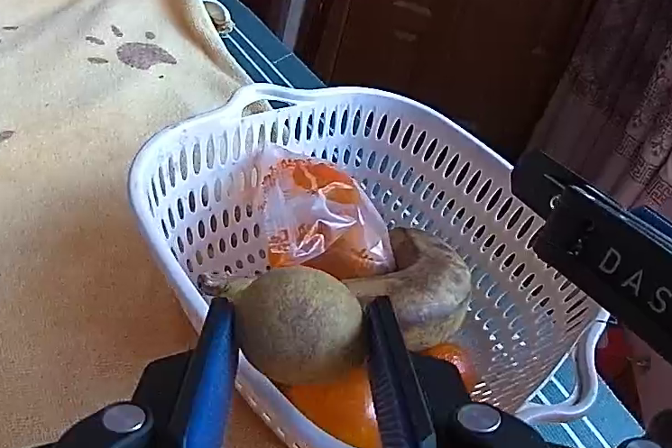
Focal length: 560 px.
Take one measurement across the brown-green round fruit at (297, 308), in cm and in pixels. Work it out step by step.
Actual span ~ 2.5 cm
Edges: (293, 267), (305, 383)
Apparent span = sqrt((305 - 293)**2 + (383 - 267)**2) = 117 px
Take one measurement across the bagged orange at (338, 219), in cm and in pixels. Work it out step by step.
Actual span ~ 5.3 cm
Edges: (258, 205), (386, 228)
Apparent span = sqrt((386 - 258)**2 + (228 - 205)**2) = 130 px
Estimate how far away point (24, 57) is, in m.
0.34
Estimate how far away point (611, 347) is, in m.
1.10
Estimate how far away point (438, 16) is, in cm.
148.6
